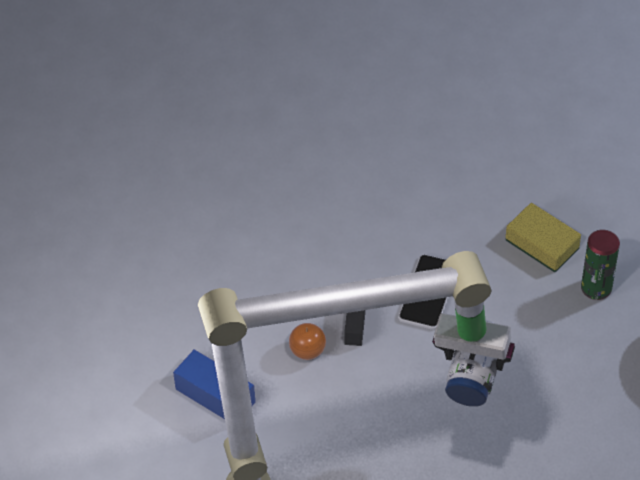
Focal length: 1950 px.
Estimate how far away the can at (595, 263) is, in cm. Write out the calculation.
Real size ~ 5.2 cm
Endpoints: (584, 262), (615, 267)
Size in the image = sqrt((615 - 584)**2 + (267 - 262)**2) = 31 px
Depth = focal length * real size / size in the image = 1950 * 5.2 / 31 = 327.1 cm
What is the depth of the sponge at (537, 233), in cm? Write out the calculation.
Real size ~ 11.8 cm
Endpoints: (514, 218), (571, 256)
Size in the image = sqrt((571 - 514)**2 + (256 - 218)**2) = 69 px
Depth = focal length * real size / size in the image = 1950 * 11.8 / 69 = 333.5 cm
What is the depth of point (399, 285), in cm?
272.9
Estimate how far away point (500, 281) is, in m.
3.324
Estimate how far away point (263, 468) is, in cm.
297.6
